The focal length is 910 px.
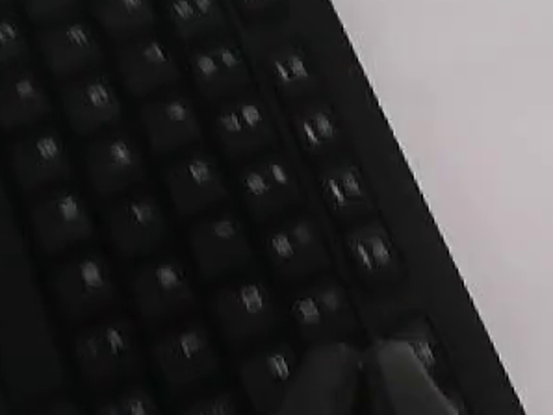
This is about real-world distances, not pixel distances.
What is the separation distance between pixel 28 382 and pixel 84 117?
0.247 ft

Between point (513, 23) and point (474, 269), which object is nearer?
point (474, 269)

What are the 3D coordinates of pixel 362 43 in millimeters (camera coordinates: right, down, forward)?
(28, -53, 291)

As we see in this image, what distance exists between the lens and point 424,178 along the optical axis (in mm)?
277

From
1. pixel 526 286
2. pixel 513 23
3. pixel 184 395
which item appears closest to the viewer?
pixel 184 395

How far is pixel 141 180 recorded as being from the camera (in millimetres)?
262

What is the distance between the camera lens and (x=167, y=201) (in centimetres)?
25.9

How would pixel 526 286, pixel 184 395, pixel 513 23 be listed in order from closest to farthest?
pixel 184 395, pixel 526 286, pixel 513 23

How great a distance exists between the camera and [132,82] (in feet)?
0.883

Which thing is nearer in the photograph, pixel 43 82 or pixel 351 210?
pixel 351 210

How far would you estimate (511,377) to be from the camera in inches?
10.16

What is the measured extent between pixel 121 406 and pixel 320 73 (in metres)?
0.108

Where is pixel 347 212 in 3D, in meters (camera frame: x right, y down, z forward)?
(0.020, 0.001, 0.251)

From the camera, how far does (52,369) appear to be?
0.819 ft

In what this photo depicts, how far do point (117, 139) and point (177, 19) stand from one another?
0.040 meters

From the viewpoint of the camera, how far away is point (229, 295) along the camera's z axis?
249mm

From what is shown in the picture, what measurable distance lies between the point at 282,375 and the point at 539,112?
0.380 ft

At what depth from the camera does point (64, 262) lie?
0.844 ft

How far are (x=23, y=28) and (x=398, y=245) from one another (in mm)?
129

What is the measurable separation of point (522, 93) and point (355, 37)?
0.056 m

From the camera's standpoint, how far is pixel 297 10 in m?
0.272

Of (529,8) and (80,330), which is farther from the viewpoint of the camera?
(529,8)

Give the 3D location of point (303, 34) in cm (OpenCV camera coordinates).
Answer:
(0.8, -5.1, 27.0)
